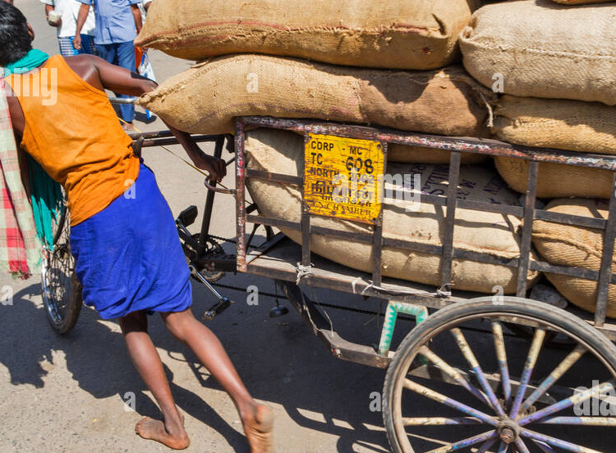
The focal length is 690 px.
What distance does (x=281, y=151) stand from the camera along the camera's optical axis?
2.68 meters

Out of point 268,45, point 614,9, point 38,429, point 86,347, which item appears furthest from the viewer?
point 86,347

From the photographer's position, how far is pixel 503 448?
92.3 inches

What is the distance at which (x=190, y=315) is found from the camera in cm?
288

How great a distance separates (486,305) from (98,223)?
1461 millimetres

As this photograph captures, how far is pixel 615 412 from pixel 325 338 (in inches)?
42.3

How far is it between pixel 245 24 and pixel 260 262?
0.91m

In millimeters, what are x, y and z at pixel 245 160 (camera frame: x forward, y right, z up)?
(2721, -236, 254)

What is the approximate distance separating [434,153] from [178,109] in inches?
40.4

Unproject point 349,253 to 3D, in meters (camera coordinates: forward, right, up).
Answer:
(2.59, 0.16, -0.10)

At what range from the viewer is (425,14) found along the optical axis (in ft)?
7.30

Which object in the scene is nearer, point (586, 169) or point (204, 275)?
point (586, 169)

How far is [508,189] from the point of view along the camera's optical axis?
8.03ft

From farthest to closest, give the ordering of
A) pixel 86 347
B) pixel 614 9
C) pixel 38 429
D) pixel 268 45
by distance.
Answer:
pixel 86 347
pixel 38 429
pixel 268 45
pixel 614 9

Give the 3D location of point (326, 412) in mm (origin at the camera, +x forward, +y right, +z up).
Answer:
(3126, 88, -836)

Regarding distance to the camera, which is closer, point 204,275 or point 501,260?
point 501,260

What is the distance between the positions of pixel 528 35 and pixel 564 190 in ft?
1.71

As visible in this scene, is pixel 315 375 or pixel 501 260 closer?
pixel 501 260

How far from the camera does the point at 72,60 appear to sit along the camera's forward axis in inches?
110

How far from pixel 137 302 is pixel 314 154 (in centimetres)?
92

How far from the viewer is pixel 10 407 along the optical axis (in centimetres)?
326

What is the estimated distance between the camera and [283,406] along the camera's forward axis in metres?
3.19

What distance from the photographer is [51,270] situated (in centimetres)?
380
